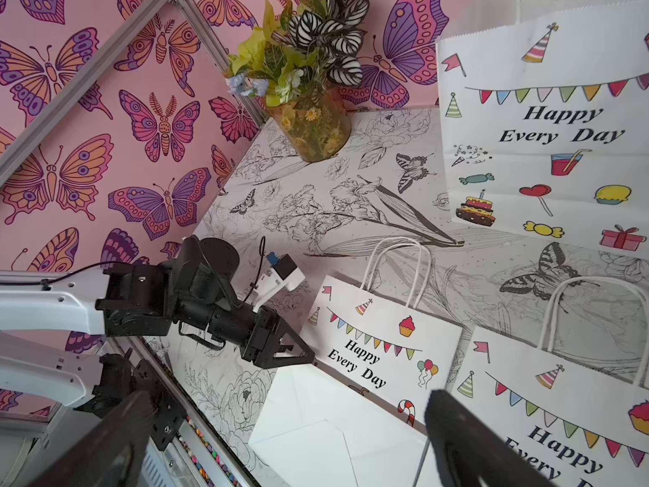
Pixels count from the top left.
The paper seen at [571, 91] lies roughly 0.33 m from the fingertips.
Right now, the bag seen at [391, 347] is 0.35 m from the gripper tips.
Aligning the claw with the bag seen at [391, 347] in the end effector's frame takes 0.15 m right and 0.21 m down.
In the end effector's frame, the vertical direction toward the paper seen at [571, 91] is up.
